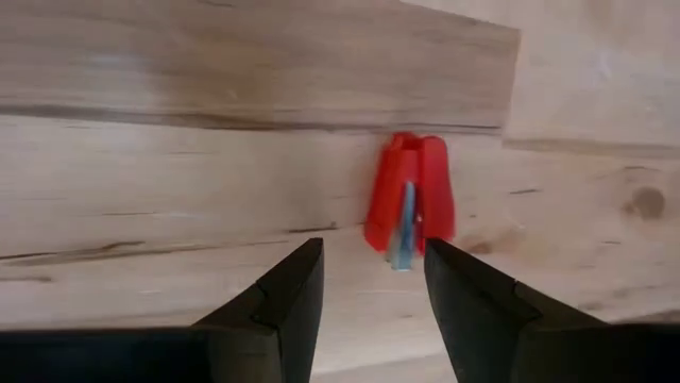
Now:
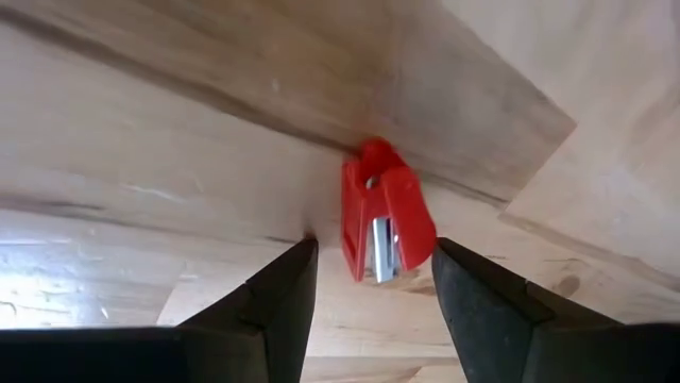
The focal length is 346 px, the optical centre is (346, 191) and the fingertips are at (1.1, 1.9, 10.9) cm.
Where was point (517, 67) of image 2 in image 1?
[428, 5]
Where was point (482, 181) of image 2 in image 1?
[461, 114]
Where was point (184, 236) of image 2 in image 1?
[214, 249]
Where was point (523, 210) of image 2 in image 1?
[524, 130]
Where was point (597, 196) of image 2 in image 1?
[600, 89]
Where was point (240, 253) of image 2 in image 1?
[273, 253]
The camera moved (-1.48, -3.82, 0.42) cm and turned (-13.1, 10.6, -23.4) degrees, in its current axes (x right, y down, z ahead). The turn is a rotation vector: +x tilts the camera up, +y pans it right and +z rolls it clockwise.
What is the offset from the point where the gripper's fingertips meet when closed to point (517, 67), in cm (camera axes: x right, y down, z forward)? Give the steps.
Same point in image 1: (428, 5)
Lens distortion: small
Without the rotation = (428, 5) rotated by (13.1, -10.6, 23.4) degrees = (461, -55)
Disparity in y = -55 - 67 = -122 px
Pixels from centre = -55 - 191 = -246 px
Depth = (focal length * move down - pixels from centre * move ahead) / disparity = (346 * (-3.82) - (-246) * 0.42) / (-122) = (-1321.72 - (-103.32)) / (-122) = -1218.4 / (-122) = 10.0 cm
Right of the camera = (x - centre x) * depth / focal length = (517 - 346) * 10.0 / 346 = 4.9 cm
Down from the camera = (y - centre y) * depth / focal length = (67 - 191) * 10.0 / 346 = -3.6 cm
Offset = (right, down, depth) - fingertips = (4.9, -3.6, 10.0) - (1.1, 1.9, 10.9) = (3.8, -5.5, -0.9) cm
Between the fingers? no
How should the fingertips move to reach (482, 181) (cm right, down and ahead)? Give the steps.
Same point in image 1: (461, 114)
Lens distortion: small
Without the rotation = (461, 114) rotated by (13.1, -10.6, 23.4) degrees = (437, 75)
Disparity in y = 75 - 181 = -106 px
Pixels from centre = 75 - 191 = -116 px
Depth = (focal length * move down - pixels from centre * move ahead) / disparity = (346 * (-3.82) - (-116) * 0.42) / (-106) = (-1321.72 - (-48.72)) / (-106) = -1273 / (-106) = 12.0 cm
Right of the camera = (x - centre x) * depth / focal length = (482 - 346) * 12.0 / 346 = 4.7 cm
Down from the camera = (y - centre y) * depth / focal length = (181 - 191) * 12.0 / 346 = -0.3 cm
Offset = (right, down, depth) - fingertips = (4.7, -0.3, 12.0) - (1.1, 1.9, 10.9) = (3.6, -2.2, 1.1) cm
Between the fingers? no
